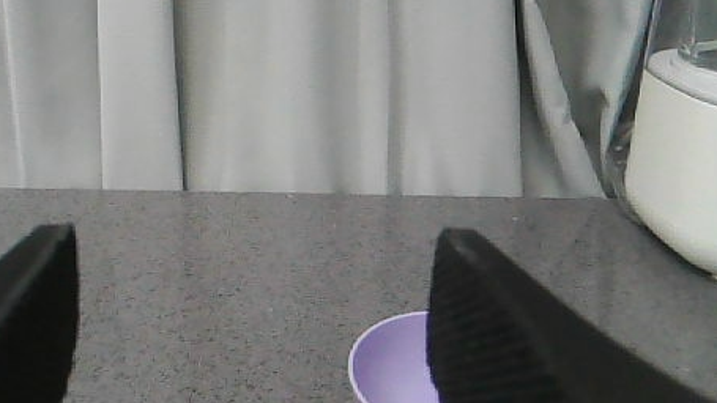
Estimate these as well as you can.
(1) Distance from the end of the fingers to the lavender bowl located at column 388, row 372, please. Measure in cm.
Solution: 44.9 centimetres
